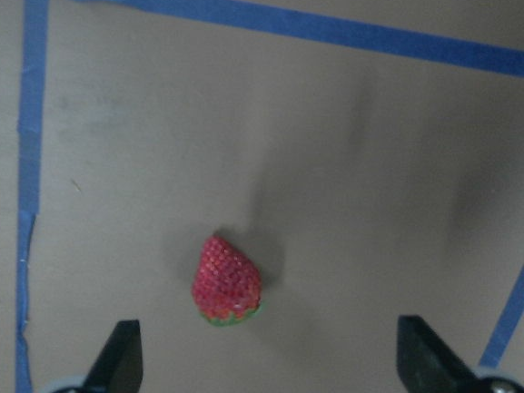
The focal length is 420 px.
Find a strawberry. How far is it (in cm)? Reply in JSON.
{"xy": [226, 289], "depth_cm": 17.8}
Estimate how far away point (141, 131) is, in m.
0.183
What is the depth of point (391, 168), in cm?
18.4
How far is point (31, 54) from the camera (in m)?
0.174
